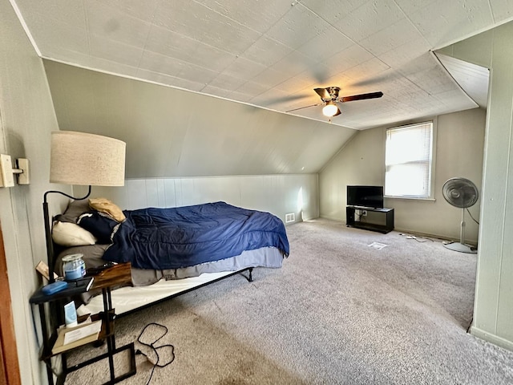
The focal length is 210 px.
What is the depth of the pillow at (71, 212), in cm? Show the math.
Opposite edges: (61, 221), (87, 198)
Actual size ≈ 34.3 cm
Size in pixels = √((87 − 61)² + (221 − 198)²) = 35 px
Depth = focal length × actual size / size in pixels = 210 × 34.3 / 35 = 205.8 cm
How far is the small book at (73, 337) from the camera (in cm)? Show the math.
Opposite edges: (53, 345), (101, 328)
Actual size ≈ 31.1 cm
Size in pixels = √((101 − 53)² + (345 − 328)²) = 51 px
Depth = focal length × actual size / size in pixels = 210 × 31.1 / 51 = 128.1 cm
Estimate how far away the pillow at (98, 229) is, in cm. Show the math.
Opposite edges: (77, 217), (113, 239)
Actual size ≈ 36.4 cm
Size in pixels = √((113 − 77)² + (239 − 217)²) = 42 px
Depth = focal length × actual size / size in pixels = 210 × 36.4 / 42 = 182.0 cm
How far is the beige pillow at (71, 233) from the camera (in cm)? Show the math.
Opposite edges: (51, 234), (96, 239)
Actual size ≈ 36.0 cm
Size in pixels = √((96 − 51)² + (239 − 234)²) = 45 px
Depth = focal length × actual size / size in pixels = 210 × 36.0 / 45 = 168.0 cm
